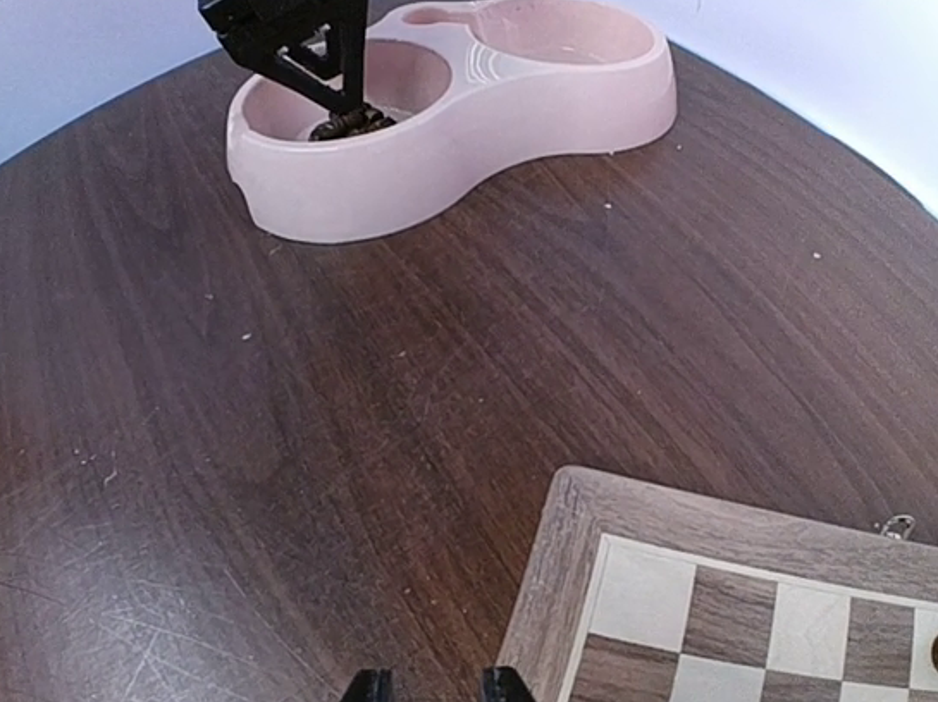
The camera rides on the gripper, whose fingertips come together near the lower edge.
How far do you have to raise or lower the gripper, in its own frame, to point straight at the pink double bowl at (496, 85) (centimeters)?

up by 11.9 centimeters

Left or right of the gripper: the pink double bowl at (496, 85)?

right

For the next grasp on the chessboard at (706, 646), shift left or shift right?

right

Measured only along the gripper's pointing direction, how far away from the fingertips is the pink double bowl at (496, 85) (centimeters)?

26.4 centimeters

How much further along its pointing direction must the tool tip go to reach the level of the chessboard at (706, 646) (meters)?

0.047 meters

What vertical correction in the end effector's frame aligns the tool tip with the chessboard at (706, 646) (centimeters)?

down by 5.0 centimeters

